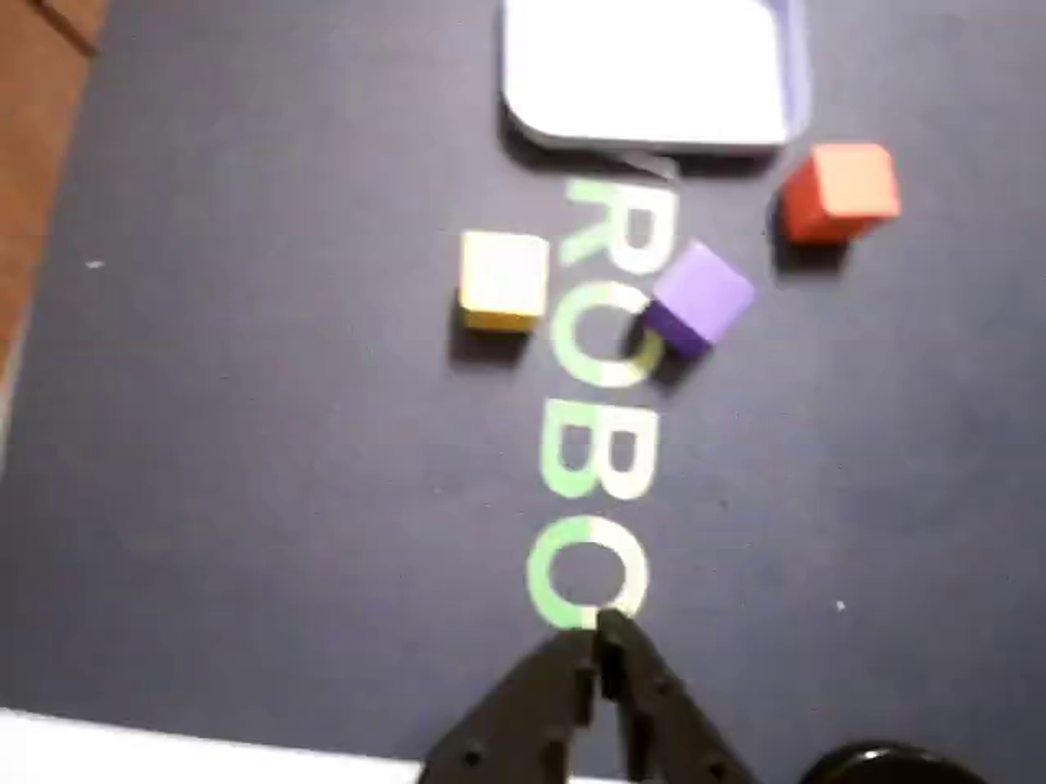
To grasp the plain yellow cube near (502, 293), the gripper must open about 31 mm.
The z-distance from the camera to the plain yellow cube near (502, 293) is 203 mm.
